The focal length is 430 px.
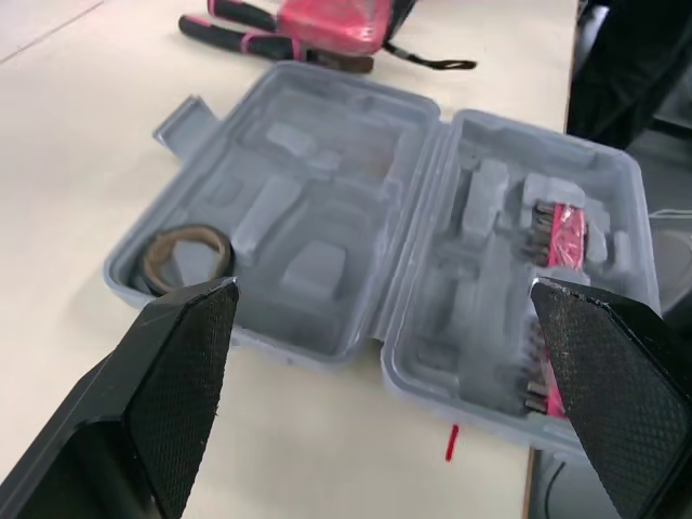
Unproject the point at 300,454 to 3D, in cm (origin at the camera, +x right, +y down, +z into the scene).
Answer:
(-1.8, 7.7, 16.5)

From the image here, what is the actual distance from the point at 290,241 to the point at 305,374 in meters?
0.070

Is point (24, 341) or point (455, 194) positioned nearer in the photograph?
point (24, 341)

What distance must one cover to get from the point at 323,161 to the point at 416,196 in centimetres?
6.0

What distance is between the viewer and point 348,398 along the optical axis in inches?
7.04

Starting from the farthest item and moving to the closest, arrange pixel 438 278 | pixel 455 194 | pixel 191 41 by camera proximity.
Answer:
pixel 191 41 > pixel 455 194 > pixel 438 278

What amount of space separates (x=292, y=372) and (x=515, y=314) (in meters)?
0.110

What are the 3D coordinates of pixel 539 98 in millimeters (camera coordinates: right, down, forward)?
(152, -125, 333)

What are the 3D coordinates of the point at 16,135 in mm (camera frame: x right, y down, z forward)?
(-200, -74, 256)

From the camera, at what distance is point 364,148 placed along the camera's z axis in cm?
26.8

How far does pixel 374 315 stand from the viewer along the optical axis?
185 millimetres

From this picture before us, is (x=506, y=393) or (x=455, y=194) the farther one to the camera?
(x=455, y=194)

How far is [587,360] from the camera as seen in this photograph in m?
0.080

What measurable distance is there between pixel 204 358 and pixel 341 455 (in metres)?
0.106

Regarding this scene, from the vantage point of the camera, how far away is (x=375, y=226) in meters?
0.231

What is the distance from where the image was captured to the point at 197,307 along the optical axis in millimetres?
78

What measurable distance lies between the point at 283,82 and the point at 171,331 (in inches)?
10.32

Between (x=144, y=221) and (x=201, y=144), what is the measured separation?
5.8cm

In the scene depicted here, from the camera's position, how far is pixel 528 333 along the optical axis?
7.87 inches

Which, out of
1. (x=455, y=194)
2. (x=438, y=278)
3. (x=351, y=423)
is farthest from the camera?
(x=455, y=194)

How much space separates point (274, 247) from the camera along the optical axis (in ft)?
0.708

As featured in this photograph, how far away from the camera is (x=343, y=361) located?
0.170m
